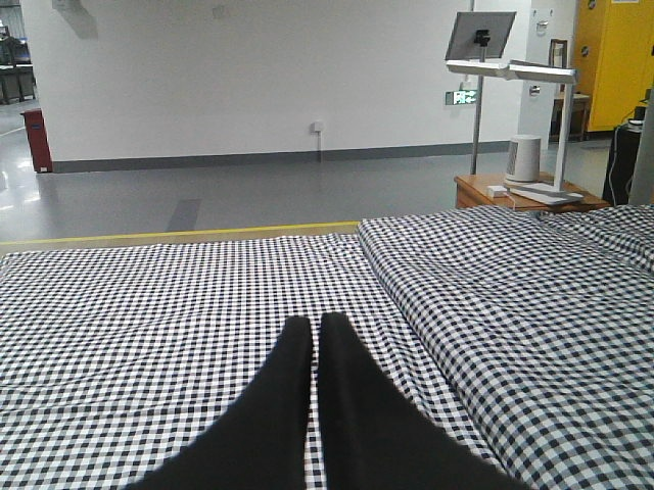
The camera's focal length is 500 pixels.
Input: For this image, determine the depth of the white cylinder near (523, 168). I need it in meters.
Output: 1.974 m
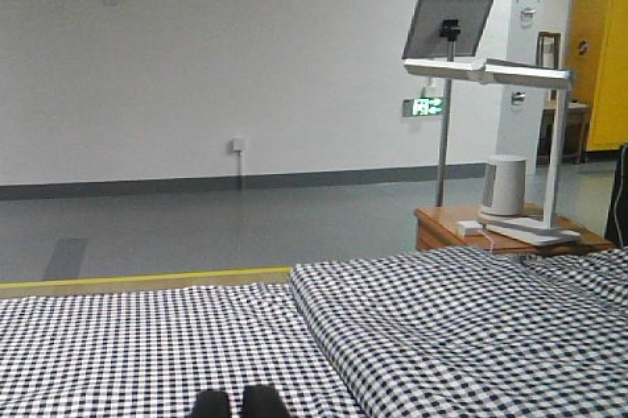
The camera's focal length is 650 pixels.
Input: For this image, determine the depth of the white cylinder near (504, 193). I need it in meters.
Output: 1.969 m
